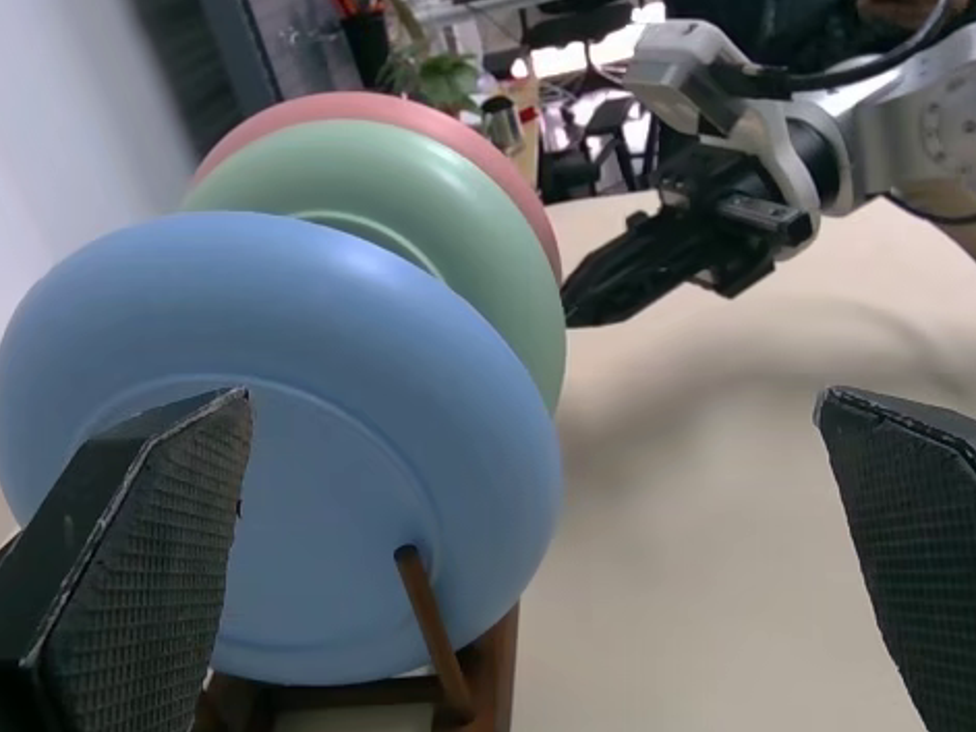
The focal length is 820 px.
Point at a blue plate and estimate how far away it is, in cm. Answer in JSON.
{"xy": [403, 428], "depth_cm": 21.2}
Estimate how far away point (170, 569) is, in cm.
7.7
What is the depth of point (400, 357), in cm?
20.7
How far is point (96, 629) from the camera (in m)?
0.06
